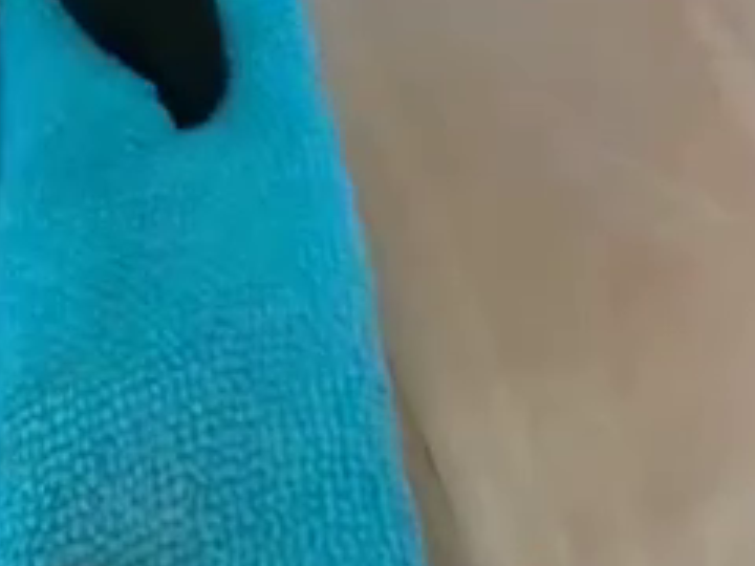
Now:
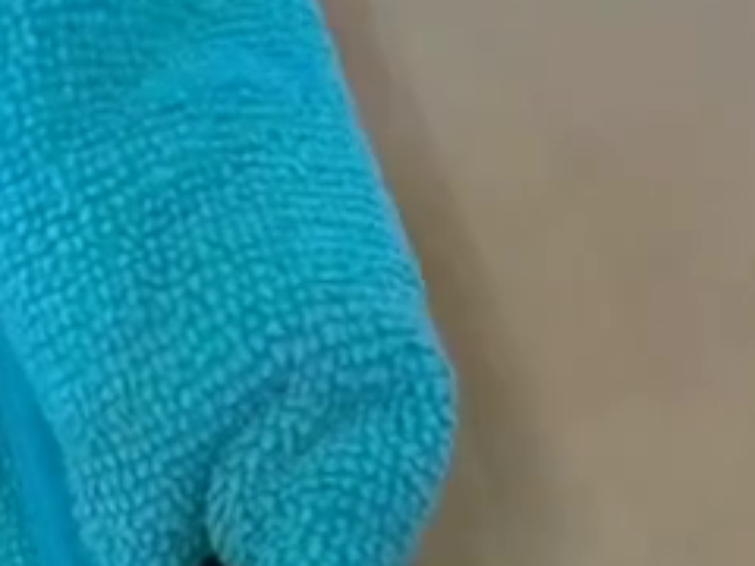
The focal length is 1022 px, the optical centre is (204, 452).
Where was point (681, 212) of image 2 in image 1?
[586, 279]
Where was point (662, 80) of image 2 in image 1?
[566, 160]
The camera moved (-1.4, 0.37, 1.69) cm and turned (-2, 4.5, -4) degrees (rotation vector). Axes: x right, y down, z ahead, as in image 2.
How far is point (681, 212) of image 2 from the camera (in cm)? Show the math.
In image 1: (586, 279)
Lens distortion: small
Without the rotation = (586, 279) rotated by (2, -4.5, 4) degrees = (511, 271)
Disparity in x = 511 − 681 = -170 px
Pixels from centre = 511 − 204 = 307 px
Depth = (focal length × move right − pixels from centre × move ahead) ÷ disparity = (1022 × (-1.4) − 307 × 1.69) ÷ (-170) = (-1430.8 − 518.83) ÷ (-170) = -1949.63 ÷ (-170) = 11.5 cm
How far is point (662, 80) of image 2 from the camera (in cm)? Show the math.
In image 1: (566, 160)
Lens distortion: small
Without the rotation = (566, 160) rotated by (2, -4.5, 4) degrees = (501, 152)
Disparity in x = 501 − 662 = -161 px
Pixels from centre = 501 − 204 = 297 px
Depth = (focal length × move right − pixels from centre × move ahead) ÷ disparity = (1022 × (-1.4) − 297 × 1.69) ÷ (-161) = (-1430.8 − 501.93) ÷ (-161) = -1932.73 ÷ (-161) = 12.0 cm
